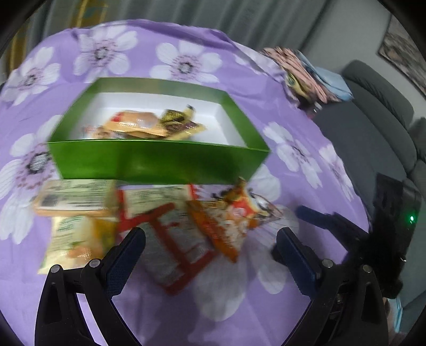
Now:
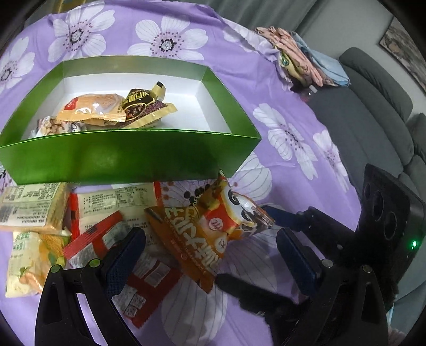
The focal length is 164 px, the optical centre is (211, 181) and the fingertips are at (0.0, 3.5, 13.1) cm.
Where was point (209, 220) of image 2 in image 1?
[234, 209]
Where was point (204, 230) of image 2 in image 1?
[231, 216]
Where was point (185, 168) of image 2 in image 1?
[212, 174]
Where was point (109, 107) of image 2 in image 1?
[151, 124]
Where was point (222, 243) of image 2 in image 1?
[244, 225]
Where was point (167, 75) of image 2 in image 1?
[191, 98]
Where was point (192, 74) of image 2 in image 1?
[211, 97]
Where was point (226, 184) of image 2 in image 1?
[245, 184]
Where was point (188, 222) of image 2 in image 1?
[218, 210]
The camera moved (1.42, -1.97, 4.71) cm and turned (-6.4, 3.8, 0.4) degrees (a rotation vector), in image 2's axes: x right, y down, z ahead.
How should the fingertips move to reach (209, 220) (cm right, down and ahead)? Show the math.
Match in image 1: (234, 209)
Lens distortion: small
With the camera's turn undone = (234, 209) rotated by (6.4, -3.8, -0.4) degrees = (223, 190)
Parallax in y = 190 - 220 = -30 px
Pixels from centre = 190 - 181 = 9 px
Depth = (focal length · move down - pixels from centre · move ahead) / parallax = (164 · (-1.97) - 9 · 4.71) / (-30) = (-323.08 - 42.39) / (-30) = -365.47 / (-30) = 12.2 cm
Right of the camera = (x - centre x) · depth / focal length = (209 - 211) · 12.2 / 164 = -0.1 cm
Down from the camera = (y - centre y) · depth / focal length = (220 - 181) · 12.2 / 164 = 2.9 cm
Offset = (right, down, depth) - fingertips = (-0.1, 2.9, 12.2) - (0.0, 3.5, 13.1) = (-0.1, -0.6, -0.9) cm
Would the fingertips close on that exact spot? yes
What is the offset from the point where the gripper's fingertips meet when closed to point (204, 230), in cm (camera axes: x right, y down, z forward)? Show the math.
Match in image 1: (231, 216)
Lens distortion: small
With the camera's turn undone = (231, 216) rotated by (6.4, -3.8, -0.4) degrees = (220, 197)
Parallax in y = 197 - 230 = -33 px
Pixels from centre = 197 - 181 = 16 px
Depth = (focal length · move down - pixels from centre · move ahead) / parallax = (164 · (-1.97) - 16 · 4.71) / (-33) = (-323.08 - 75.36) / (-33) = -398.44 / (-33) = 12.1 cm
Right of the camera ≈ -0.5 cm
Down from the camera ≈ 3.8 cm
Offset = (right, down, depth) - fingertips = (-0.5, 3.8, 12.1) - (0.0, 3.5, 13.1) = (-0.5, 0.3, -1.0) cm
Would the fingertips close on that exact spot? yes
